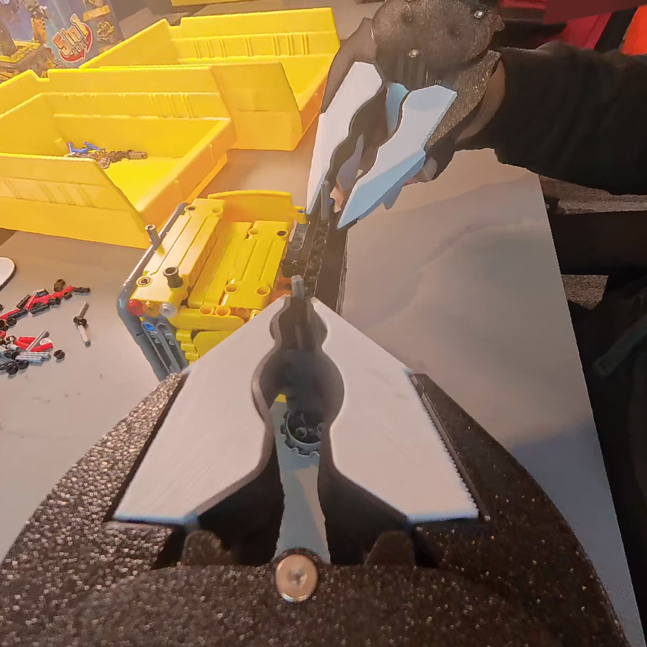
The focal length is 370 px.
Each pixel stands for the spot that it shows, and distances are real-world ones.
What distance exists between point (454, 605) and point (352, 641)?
0.048 ft

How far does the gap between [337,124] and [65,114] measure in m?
0.50

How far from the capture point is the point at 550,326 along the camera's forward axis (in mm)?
283

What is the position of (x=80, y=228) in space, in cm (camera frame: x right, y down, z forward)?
(-26.1, -9.8, 38.9)

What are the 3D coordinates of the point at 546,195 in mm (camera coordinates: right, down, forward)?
(851, -481, 1493)

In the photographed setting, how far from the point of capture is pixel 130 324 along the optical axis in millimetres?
174

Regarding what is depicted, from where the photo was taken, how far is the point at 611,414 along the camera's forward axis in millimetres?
225

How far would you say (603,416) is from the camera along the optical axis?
0.23m

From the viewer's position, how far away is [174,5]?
2.845ft

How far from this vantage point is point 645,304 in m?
0.25

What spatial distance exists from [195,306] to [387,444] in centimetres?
13.0

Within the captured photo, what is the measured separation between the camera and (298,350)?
151 mm

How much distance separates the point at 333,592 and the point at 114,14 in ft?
2.62

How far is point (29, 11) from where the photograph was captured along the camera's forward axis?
495 mm

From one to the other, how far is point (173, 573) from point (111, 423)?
0.813ft

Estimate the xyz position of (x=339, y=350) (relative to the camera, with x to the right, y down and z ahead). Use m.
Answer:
(0.004, 0.009, 0.107)

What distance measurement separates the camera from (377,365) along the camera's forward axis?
0.332ft

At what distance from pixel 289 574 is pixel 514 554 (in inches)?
1.43
